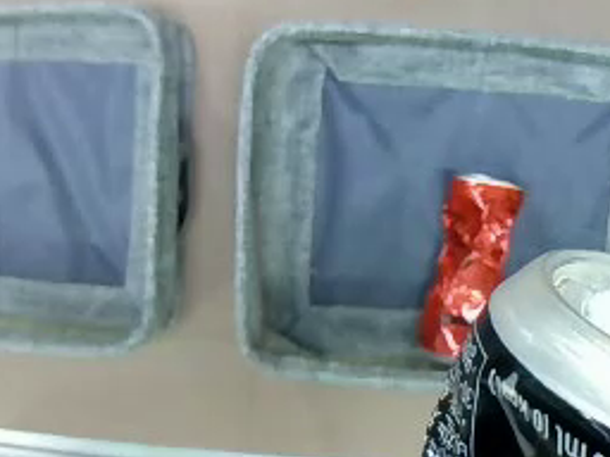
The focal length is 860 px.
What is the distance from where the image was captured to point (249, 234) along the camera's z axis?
54.2cm

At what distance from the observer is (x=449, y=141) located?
0.585 meters

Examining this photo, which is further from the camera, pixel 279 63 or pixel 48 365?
pixel 48 365

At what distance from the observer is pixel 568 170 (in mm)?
576

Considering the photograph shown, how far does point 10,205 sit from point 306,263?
230 mm

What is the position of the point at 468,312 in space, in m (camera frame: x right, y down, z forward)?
(0.106, 0.055, 0.553)

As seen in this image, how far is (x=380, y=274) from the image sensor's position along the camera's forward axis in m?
0.602

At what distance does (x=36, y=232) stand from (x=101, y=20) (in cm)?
16.5

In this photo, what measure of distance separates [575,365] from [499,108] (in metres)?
0.512

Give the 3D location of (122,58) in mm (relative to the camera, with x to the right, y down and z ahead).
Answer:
(-132, -122, 604)

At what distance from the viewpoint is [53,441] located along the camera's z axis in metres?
0.807

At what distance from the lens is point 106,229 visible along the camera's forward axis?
62.4 centimetres

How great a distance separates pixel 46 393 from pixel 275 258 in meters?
0.220

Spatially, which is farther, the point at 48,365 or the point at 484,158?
the point at 48,365

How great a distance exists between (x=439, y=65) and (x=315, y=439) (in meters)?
0.285

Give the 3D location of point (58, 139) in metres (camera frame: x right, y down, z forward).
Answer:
(-0.183, -0.067, 0.620)

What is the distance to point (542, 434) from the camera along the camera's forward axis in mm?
86

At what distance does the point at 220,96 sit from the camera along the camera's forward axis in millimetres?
607

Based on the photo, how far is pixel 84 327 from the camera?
611 millimetres

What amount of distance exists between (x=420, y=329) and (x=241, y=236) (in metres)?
0.151
